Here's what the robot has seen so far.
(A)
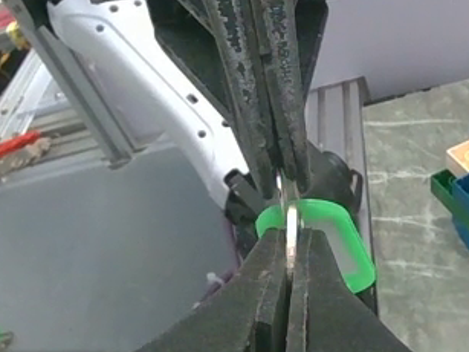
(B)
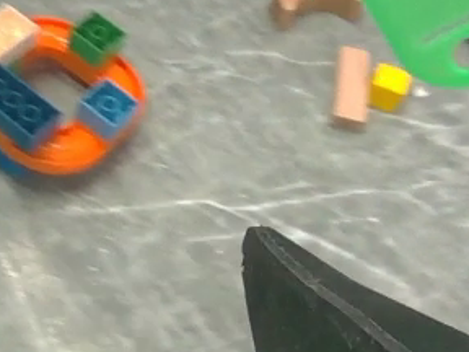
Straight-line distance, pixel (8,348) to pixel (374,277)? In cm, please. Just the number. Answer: 25.6
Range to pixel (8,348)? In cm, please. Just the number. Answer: 43.5
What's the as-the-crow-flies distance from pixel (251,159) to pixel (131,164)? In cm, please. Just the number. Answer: 9.2
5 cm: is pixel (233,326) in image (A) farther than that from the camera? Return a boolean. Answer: true
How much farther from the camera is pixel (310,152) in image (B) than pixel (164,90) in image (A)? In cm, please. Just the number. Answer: 8.6
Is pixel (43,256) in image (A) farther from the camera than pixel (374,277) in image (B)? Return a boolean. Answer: true
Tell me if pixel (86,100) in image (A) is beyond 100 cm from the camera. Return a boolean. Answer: false
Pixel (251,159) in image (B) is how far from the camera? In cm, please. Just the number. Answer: 55.3
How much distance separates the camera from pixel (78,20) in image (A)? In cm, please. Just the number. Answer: 49.8
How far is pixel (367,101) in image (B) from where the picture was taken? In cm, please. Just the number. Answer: 58.8
